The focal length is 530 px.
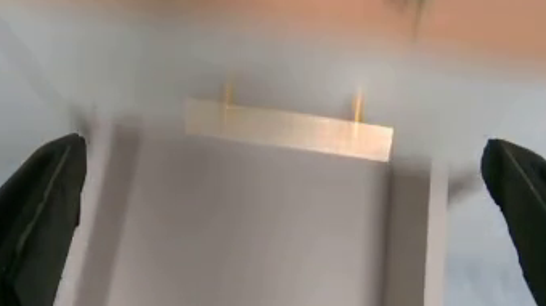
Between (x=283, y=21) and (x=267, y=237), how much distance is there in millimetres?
399

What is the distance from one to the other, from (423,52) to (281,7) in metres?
0.077

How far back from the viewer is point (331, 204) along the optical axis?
64.4 centimetres

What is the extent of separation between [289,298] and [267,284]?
1.24 inches

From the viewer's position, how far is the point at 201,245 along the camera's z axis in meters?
0.632

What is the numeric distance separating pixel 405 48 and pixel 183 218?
0.419 m

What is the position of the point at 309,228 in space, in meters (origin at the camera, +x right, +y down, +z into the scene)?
(0.043, 0.092, 0.638)

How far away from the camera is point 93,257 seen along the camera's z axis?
50.7 cm

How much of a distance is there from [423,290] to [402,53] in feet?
1.015

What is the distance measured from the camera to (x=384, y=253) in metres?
0.634

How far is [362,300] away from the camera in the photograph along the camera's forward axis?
2.047 feet

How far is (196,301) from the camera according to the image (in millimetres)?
616

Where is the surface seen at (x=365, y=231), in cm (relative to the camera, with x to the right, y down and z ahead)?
(11.1, 9.6, 64.0)

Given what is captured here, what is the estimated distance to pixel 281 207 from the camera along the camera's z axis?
643 mm

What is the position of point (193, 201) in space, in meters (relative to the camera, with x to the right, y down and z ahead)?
(-0.097, 0.059, 0.635)

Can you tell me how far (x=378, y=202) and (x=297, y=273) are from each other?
0.426 ft

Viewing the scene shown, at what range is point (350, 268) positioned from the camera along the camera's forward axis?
63.2cm

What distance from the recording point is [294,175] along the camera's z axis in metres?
0.644
